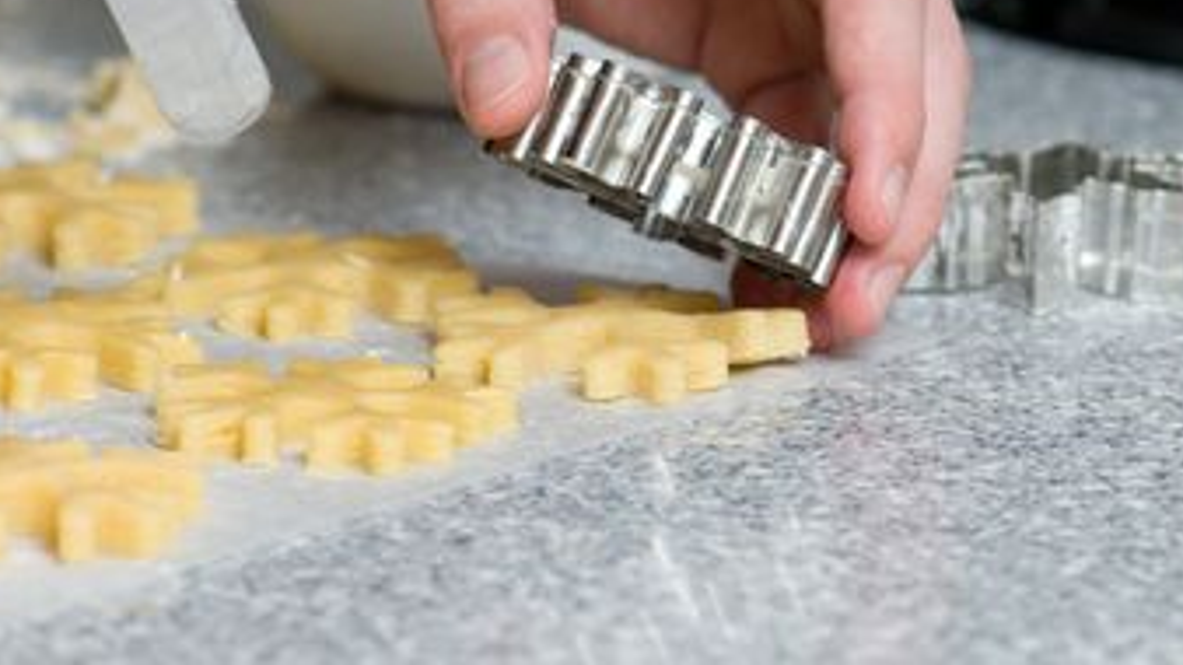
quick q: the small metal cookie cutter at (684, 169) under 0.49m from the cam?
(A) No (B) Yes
A
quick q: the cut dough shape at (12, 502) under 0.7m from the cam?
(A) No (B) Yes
A
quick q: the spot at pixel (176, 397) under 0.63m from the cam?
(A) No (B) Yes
A
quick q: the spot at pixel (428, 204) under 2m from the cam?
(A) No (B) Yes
B
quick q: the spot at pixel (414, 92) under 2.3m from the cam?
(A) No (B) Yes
B
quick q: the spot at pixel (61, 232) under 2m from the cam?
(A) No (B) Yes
B
